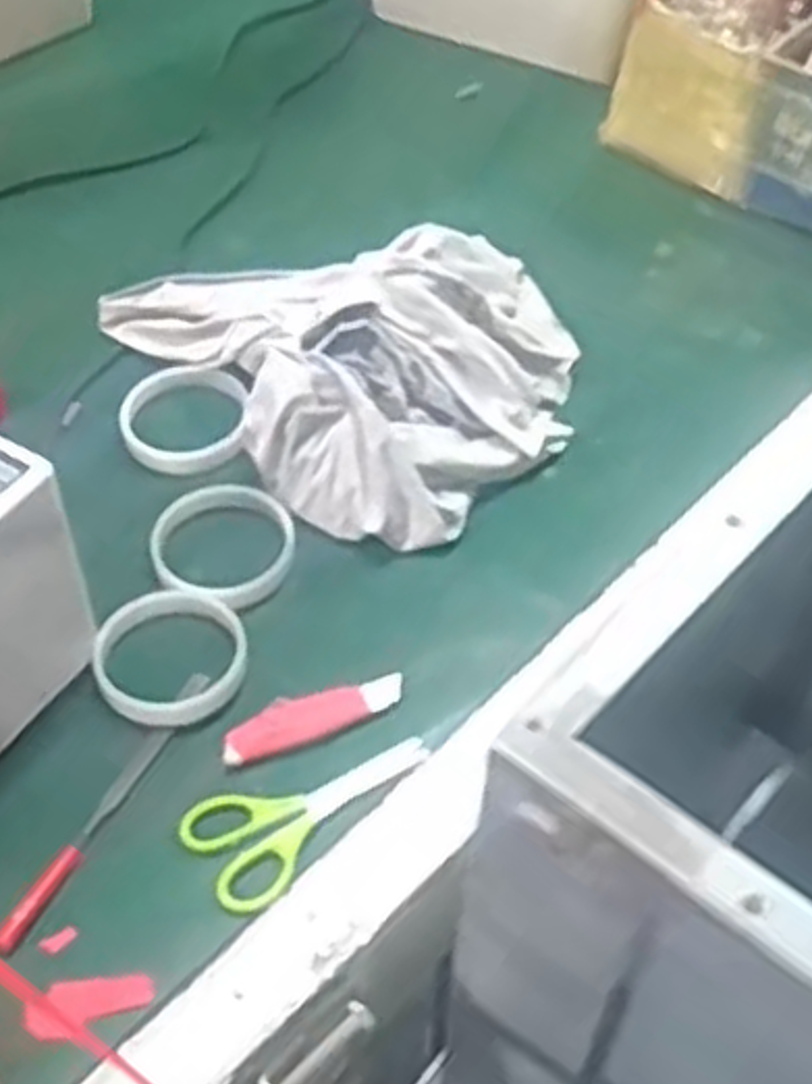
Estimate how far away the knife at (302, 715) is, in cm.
73.4
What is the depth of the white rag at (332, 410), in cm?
89.5
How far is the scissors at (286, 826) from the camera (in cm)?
69.5
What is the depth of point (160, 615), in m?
0.756
